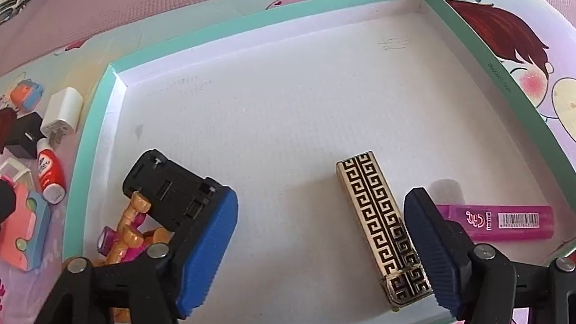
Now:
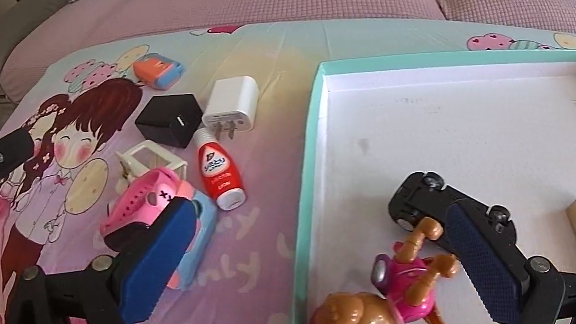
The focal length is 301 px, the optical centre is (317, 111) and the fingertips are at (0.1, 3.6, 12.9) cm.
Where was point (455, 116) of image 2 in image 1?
[222, 87]
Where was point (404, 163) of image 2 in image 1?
[164, 143]
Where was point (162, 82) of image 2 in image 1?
[27, 105]
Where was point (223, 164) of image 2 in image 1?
[48, 165]
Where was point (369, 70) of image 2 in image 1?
[152, 59]
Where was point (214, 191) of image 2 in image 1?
[42, 189]
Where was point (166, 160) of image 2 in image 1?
[17, 170]
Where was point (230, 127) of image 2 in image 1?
[58, 134]
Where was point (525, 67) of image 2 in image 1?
[325, 17]
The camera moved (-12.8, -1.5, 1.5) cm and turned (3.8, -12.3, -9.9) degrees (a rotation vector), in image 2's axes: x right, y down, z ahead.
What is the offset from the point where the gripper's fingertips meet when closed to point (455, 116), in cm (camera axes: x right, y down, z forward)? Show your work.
Same point in image 1: (222, 87)
Lens distortion: too large to triangulate
Estimated depth ≈ 21.7 cm
Right of the camera ≈ 10.7 cm
Down from the camera ≈ 0.4 cm
From the fingertips = (right, down, depth) - fingertips = (10.7, 0.4, 21.7) - (0.1, 3.6, 12.9) = (10.6, -3.2, 8.8) cm
Between the fingers? no
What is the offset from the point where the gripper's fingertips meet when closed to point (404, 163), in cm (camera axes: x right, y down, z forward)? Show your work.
Same point in image 1: (164, 143)
Lens distortion: too large to triangulate
Estimated depth ≈ 19.8 cm
Right of the camera ≈ 5.9 cm
Down from the camera ≈ 3.6 cm
From the fingertips = (right, down, depth) - fingertips = (5.9, 3.6, 19.8) - (0.1, 3.6, 12.9) = (5.8, 0.0, 6.9) cm
Between the fingers? no
